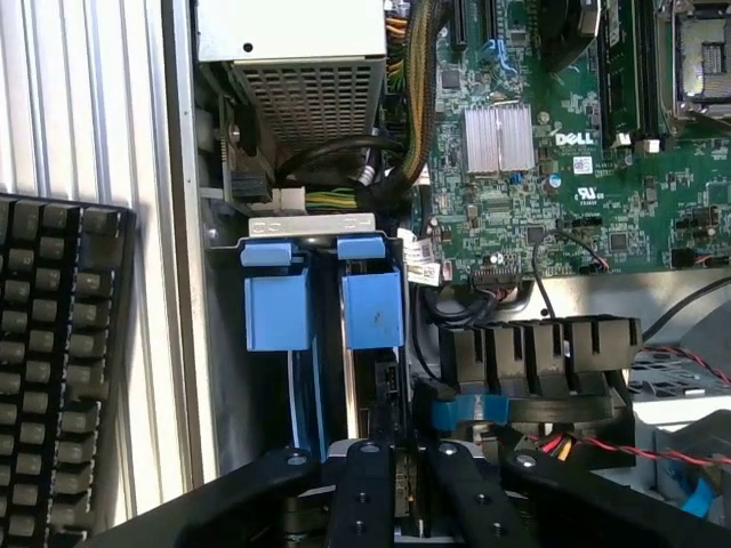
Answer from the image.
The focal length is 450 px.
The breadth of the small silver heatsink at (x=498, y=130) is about 0.045 metres.
